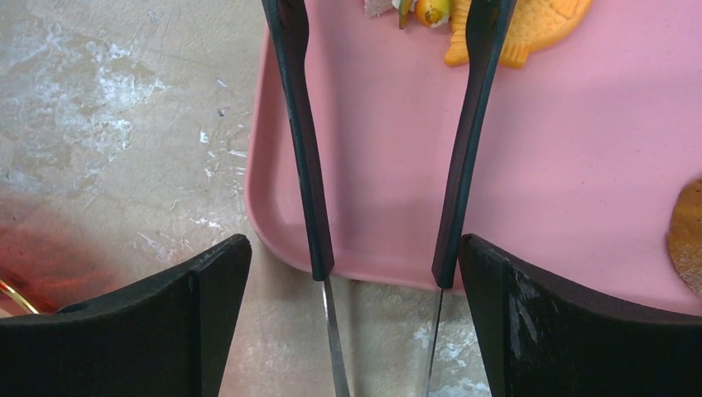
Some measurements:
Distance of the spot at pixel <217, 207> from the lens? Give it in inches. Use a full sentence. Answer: The z-distance from the camera to the spot at pixel <217, 207> is 6 inches.
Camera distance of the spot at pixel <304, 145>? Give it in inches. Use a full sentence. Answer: The spot at pixel <304, 145> has a depth from the camera of 5 inches.
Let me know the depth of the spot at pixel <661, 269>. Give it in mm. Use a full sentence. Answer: The camera sees the spot at pixel <661, 269> at a depth of 154 millimeters.
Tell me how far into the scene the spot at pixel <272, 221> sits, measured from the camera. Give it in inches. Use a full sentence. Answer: The spot at pixel <272, 221> sits 6 inches from the camera.
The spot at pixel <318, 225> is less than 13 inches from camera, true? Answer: Yes
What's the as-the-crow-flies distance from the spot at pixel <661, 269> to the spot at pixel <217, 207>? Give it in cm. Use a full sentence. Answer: The straight-line distance between the spot at pixel <661, 269> and the spot at pixel <217, 207> is 20 centimeters.
